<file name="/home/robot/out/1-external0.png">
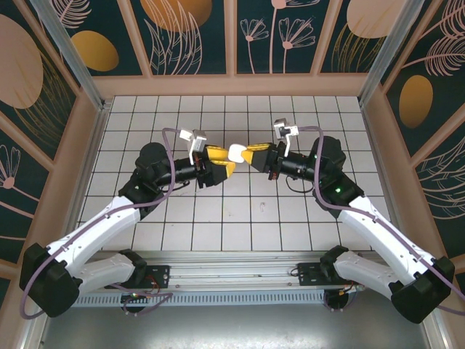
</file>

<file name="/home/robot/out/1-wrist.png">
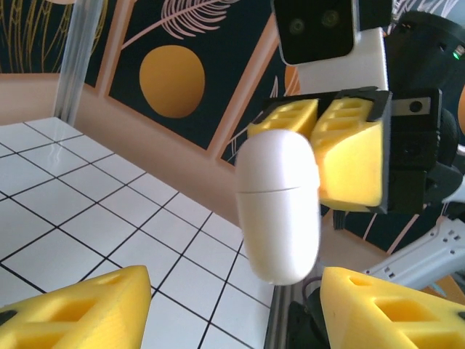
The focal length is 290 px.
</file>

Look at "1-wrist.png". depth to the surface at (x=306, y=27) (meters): 0.157
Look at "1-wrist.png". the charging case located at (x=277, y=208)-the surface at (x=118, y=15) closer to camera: charging case located at (x=277, y=208)
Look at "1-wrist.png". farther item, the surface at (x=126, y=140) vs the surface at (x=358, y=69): surface at (x=126, y=140)
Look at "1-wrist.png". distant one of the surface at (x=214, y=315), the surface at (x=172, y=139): surface at (x=172, y=139)
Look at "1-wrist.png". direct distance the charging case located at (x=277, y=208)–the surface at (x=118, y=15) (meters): 0.789
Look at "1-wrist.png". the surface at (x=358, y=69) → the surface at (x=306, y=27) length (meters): 0.039
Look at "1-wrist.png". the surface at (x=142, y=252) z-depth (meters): 0.521
